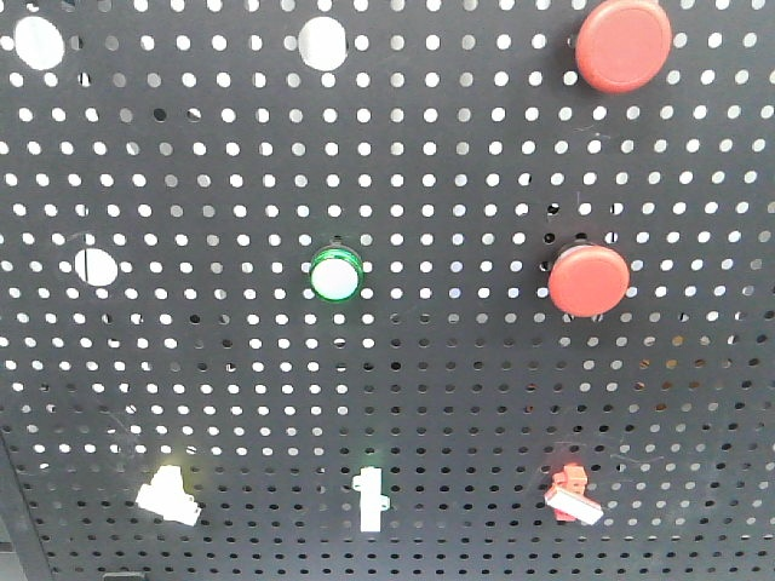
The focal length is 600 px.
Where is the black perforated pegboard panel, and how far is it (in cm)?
(291, 289), 32.1 cm
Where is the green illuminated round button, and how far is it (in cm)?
(336, 272), 30.2 cm
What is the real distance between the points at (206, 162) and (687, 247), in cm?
24.9
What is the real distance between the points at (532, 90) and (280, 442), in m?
0.247
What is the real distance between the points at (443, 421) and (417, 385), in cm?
3.1
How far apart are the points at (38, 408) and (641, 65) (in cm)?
37.6
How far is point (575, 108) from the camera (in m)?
0.281
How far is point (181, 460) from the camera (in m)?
0.379
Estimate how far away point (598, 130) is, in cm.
28.5
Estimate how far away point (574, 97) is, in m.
0.279
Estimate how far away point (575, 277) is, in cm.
29.3
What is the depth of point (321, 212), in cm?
30.1
